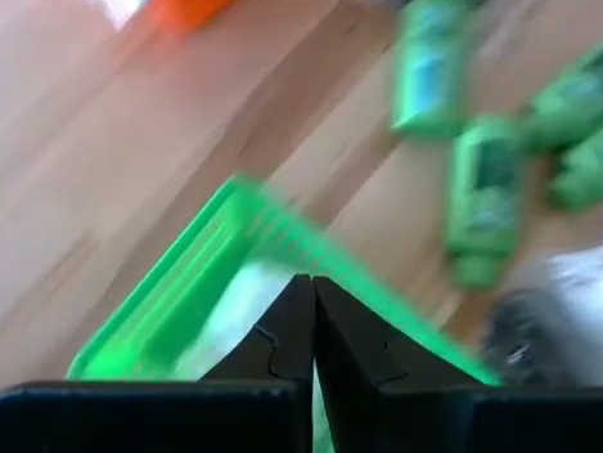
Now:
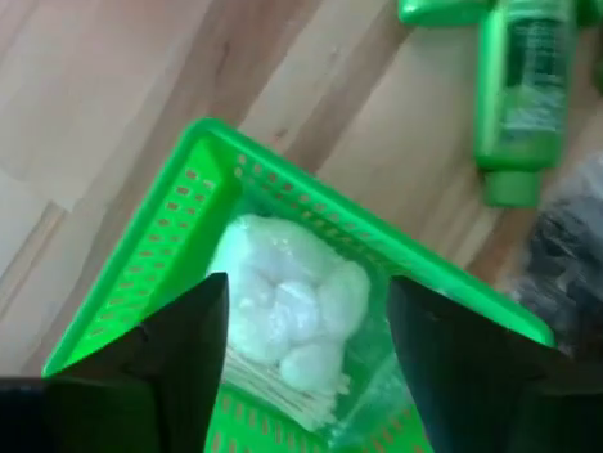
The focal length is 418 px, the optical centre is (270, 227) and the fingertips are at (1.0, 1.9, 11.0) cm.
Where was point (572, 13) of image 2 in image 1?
[523, 145]
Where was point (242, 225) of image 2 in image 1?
[253, 269]
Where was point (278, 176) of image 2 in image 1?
[288, 234]
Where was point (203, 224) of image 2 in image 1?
[213, 270]
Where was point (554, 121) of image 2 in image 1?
[511, 221]
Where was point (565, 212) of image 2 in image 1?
[520, 297]
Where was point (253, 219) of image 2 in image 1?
[263, 266]
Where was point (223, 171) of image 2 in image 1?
[239, 226]
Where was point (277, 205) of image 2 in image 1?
[283, 257]
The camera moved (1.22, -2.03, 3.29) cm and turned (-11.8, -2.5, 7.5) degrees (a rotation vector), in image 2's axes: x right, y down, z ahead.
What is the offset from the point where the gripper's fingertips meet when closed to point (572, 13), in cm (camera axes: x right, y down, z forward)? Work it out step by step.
In image 1: (523, 145)
Lens distortion: small
With the camera's turn undone = (523, 145) rotated by (11.8, 2.5, -7.5) degrees = (549, 8)
Parallax in x = 549 - 572 = -23 px
Pixels from centre = 549 - 270 = 279 px
Depth = (focal length × move right - pixels from centre × move ahead) / parallax = (418 × 1.22 - 279 × 3.29) / (-23) = (509.96 - 917.91) / (-23) = -407.95 / (-23) = 17.7 cm
Right of the camera ≈ 13.0 cm
Down from the camera ≈ -9.2 cm
From the fingertips = (right, down, depth) - fingertips = (13.0, -9.2, 17.7) - (1.0, 1.9, 11.0) = (12.0, -11.1, 6.7) cm
Between the fingers? no
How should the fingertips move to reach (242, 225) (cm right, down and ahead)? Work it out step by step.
In image 1: (253, 269)
Lens distortion: small
With the camera's turn undone = (253, 269) rotated by (11.8, 2.5, -7.5) degrees = (271, 184)
Parallax in y = 184 - 225 = -41 px
Pixels from centre = 184 - 227 = -43 px
Depth = (focal length × move down - pixels from centre × move ahead) / parallax = (418 × (-2.03) - (-43) × 3.29) / (-41) = (-848.54 - (-141.47)) / (-41) = -707.07 / (-41) = 17.2 cm
Right of the camera = (x - centre x) × depth / focal length = (242 - 270) × 17.2 / 418 = -1.2 cm
Down from the camera = (y - centre y) × depth / focal length = (225 - 227) × 17.2 / 418 = -0.1 cm
From the fingertips = (right, down, depth) - fingertips = (-1.2, -0.1, 17.2) - (1.0, 1.9, 11.0) = (-2.2, -2.0, 6.2) cm
Between the fingers? no
